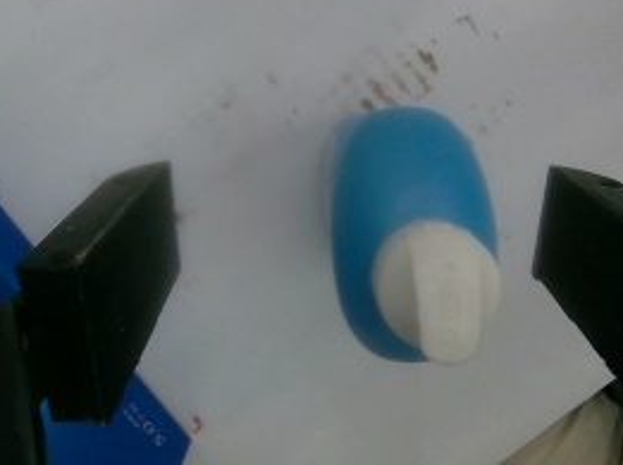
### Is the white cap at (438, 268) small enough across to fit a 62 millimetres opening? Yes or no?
yes

